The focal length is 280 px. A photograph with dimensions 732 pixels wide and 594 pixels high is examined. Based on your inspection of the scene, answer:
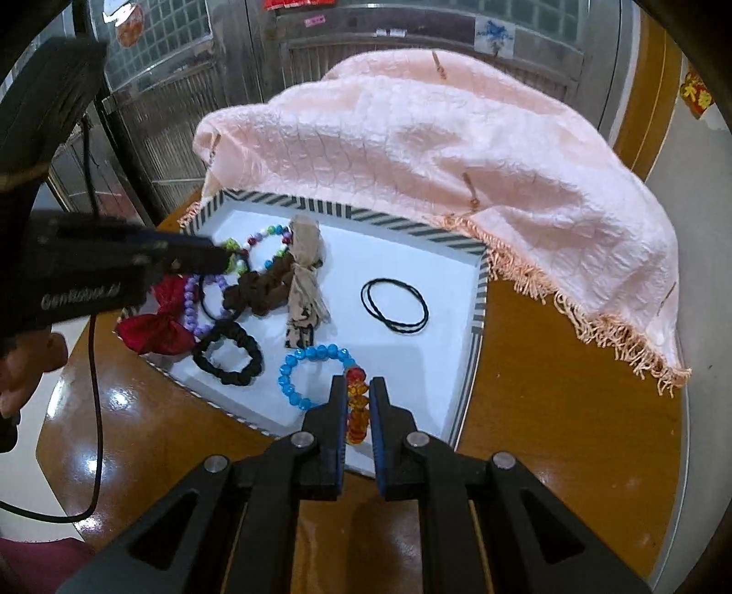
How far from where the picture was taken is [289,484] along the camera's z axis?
0.060 meters

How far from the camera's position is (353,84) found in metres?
0.334

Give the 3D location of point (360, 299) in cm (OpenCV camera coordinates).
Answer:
(0.6, -1.1, 26.2)

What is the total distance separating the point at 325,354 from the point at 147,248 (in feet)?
0.542

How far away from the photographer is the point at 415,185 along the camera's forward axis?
0.308 m

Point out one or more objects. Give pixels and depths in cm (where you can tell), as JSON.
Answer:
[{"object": "round wooden table", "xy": [572, 389], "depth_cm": 20.6}, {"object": "red bow", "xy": [158, 331], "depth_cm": 21.9}, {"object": "cable", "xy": [94, 389]}, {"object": "brown scrunchie", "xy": [263, 290], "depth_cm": 24.9}, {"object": "blue bead bracelet", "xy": [316, 366]}, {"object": "tray", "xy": [478, 293], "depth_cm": 23.5}]

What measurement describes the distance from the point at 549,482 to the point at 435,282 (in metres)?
0.224

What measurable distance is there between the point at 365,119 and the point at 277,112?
0.119 metres

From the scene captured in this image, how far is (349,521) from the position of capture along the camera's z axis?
165 millimetres

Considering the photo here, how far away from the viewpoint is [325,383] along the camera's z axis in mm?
222

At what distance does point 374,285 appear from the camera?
0.886 feet

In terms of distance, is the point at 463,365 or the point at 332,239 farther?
the point at 332,239

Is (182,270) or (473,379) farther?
(473,379)

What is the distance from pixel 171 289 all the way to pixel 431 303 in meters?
0.269

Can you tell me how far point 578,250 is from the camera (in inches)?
9.05

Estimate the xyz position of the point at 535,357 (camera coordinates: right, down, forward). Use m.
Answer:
(0.175, 0.043, 0.228)

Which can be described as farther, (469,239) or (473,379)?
(469,239)

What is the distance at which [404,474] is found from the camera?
0.224 feet
